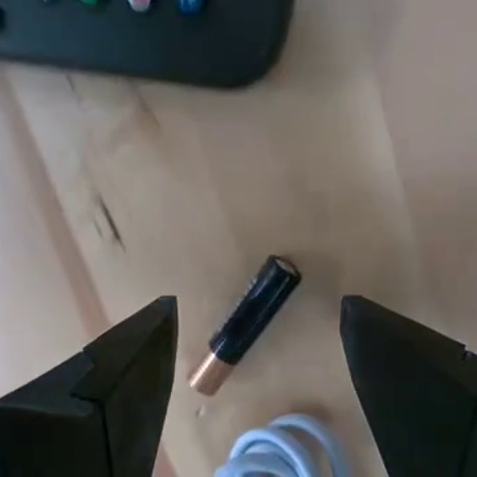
> In a pixel editor, which arrow, right or left, would you hold to drag a marker placed on the dark remote at (77,32) over to the small dark battery at (244,325)?
Right.
> After turning the image a quarter turn counterclockwise, would the dark remote at (77,32) sit above or below the small dark battery at (244,325)?
Below.
